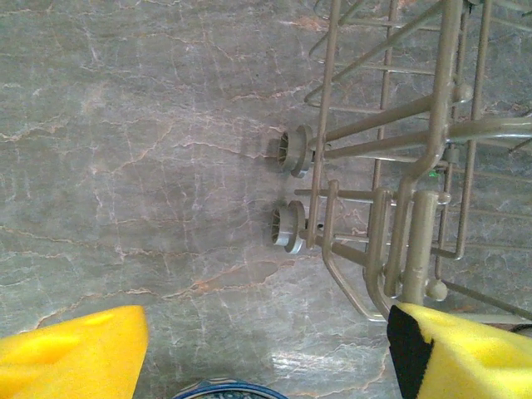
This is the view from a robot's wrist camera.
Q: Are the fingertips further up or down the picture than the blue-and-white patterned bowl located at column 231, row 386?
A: The fingertips are further up in the picture.
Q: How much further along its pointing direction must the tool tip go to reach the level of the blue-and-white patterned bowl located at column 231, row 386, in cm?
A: Projected onto the approach axis, the distance from the fingertips to the blue-and-white patterned bowl located at column 231, row 386 comes to 4.8 centimetres.
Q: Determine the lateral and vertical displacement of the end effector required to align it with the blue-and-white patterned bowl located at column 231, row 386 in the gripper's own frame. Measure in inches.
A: To center the blue-and-white patterned bowl located at column 231, row 386 on the tool axis, the gripper moves 0.7 inches left and 3.9 inches down.
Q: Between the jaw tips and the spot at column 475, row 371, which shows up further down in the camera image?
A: The spot at column 475, row 371 is further down in the camera image.
